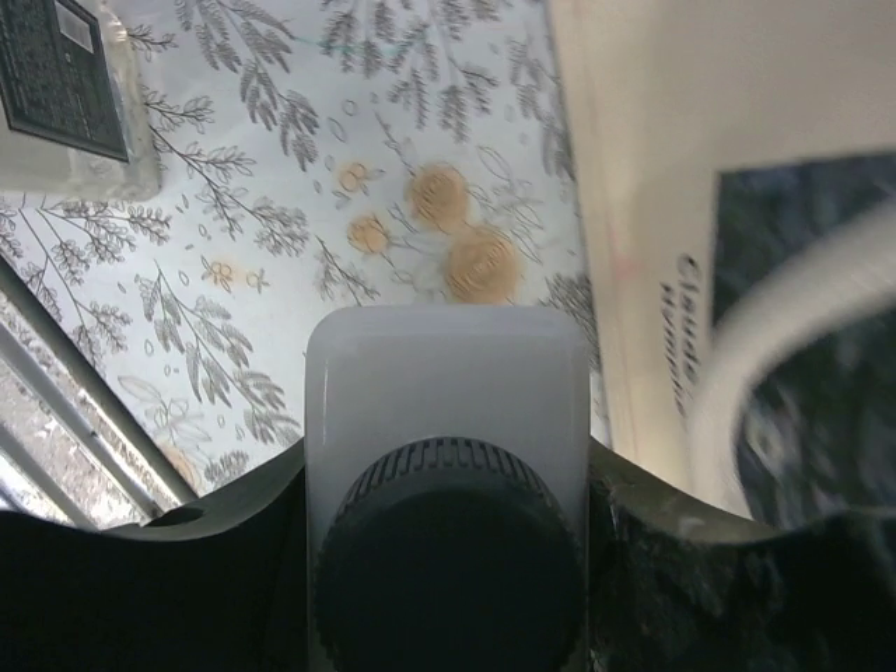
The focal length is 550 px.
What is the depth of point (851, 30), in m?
0.154
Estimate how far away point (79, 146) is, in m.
0.167
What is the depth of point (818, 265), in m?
0.165
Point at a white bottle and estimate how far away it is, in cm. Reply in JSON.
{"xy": [445, 385], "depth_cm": 9.1}
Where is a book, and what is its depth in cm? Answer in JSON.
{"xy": [63, 97], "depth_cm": 16.2}
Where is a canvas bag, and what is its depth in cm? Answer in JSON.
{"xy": [672, 168], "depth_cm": 22.8}
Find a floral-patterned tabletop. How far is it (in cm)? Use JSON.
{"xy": [280, 238], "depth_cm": 25.4}
